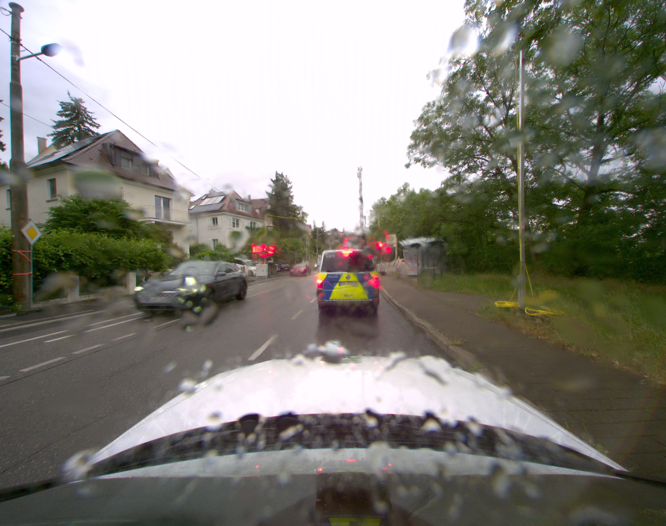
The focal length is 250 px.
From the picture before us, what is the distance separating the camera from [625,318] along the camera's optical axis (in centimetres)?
437

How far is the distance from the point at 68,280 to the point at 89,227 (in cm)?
605

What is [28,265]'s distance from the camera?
307 inches

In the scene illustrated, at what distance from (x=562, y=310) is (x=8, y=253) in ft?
47.2

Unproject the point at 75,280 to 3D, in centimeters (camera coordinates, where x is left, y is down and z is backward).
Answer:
(990, 71, -941)

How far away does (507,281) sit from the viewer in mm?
12188

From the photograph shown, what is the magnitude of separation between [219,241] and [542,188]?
114 ft

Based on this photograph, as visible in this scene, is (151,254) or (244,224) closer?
(151,254)

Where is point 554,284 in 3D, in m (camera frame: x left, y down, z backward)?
(-8.97, 0.93, -10.33)

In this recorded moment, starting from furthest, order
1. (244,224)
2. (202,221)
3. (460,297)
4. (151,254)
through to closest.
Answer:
(244,224), (202,221), (151,254), (460,297)

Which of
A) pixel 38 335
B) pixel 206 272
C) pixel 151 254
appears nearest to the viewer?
pixel 38 335

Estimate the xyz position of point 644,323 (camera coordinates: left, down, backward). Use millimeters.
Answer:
(-5021, 1002, -4082)

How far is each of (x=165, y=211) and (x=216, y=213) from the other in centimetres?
1322

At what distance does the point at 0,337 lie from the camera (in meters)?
5.40

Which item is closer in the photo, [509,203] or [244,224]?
[509,203]

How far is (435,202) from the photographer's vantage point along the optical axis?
1268 cm

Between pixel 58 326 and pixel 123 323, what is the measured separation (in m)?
1.49

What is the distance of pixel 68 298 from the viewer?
30.2 ft

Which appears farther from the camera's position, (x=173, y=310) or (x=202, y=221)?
(x=202, y=221)

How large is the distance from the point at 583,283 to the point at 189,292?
47.3 feet

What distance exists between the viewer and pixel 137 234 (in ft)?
49.3

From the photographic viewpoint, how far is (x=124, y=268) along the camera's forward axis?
11634 mm

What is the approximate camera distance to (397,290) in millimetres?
12242
